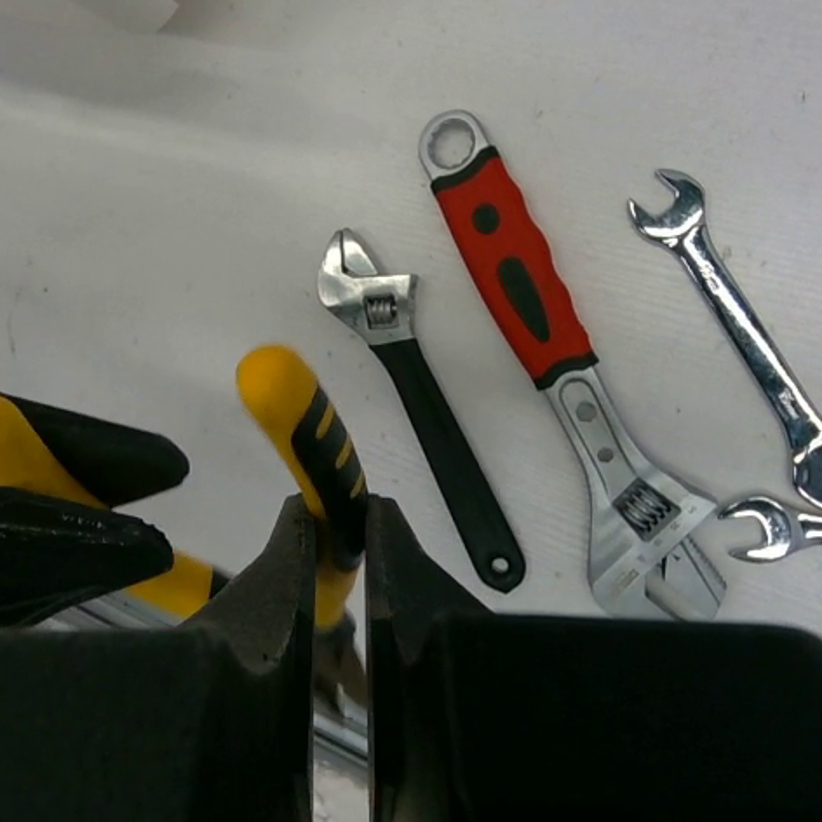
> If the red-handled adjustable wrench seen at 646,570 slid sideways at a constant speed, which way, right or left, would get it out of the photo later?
left
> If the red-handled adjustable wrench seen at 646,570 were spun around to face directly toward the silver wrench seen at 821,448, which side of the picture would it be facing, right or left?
right
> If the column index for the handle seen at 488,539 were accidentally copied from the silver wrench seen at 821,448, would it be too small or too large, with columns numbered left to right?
too large
